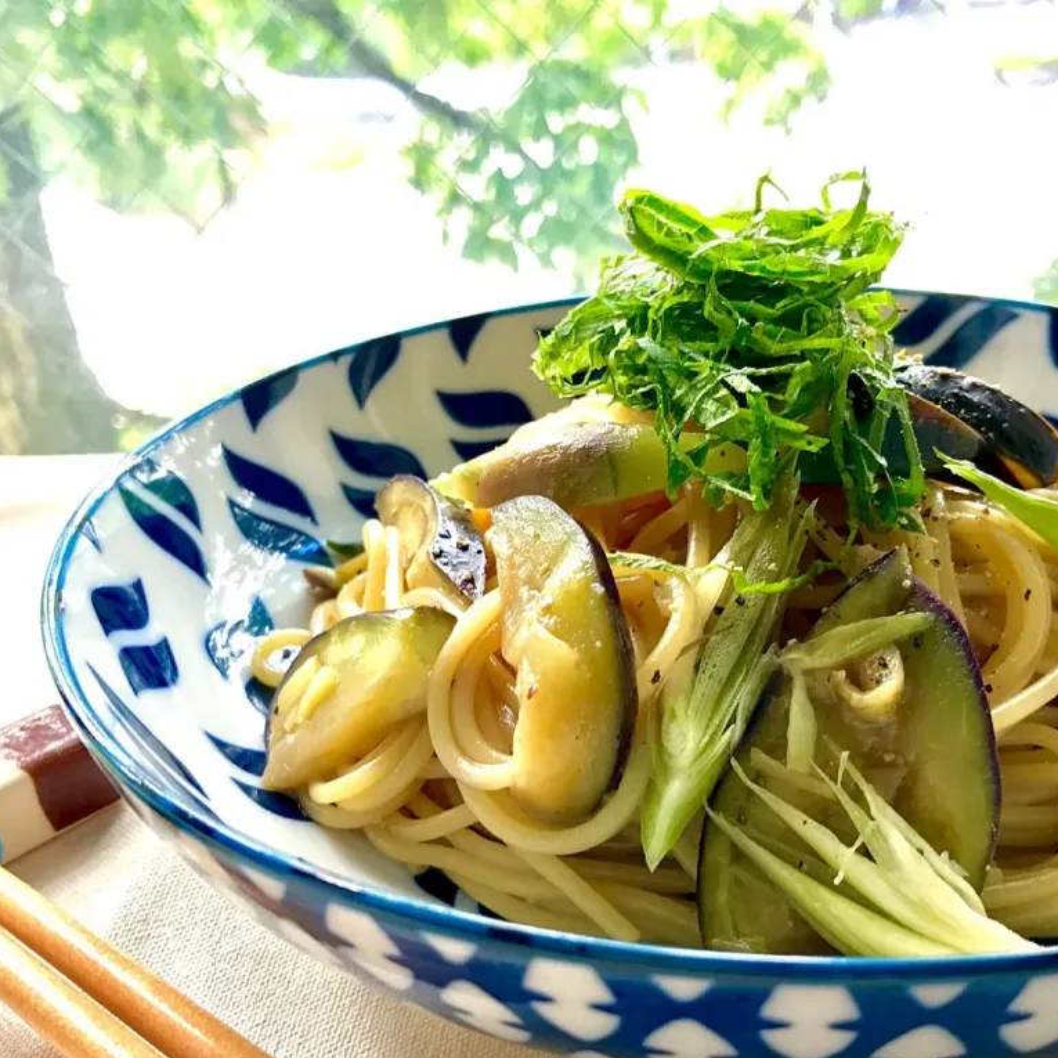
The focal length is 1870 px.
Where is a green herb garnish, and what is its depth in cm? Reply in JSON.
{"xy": [753, 343], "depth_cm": 29.2}
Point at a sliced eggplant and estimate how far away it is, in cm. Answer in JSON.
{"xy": [563, 660], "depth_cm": 26.4}
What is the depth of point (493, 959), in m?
0.224
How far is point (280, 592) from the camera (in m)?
0.350
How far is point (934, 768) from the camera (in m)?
0.263
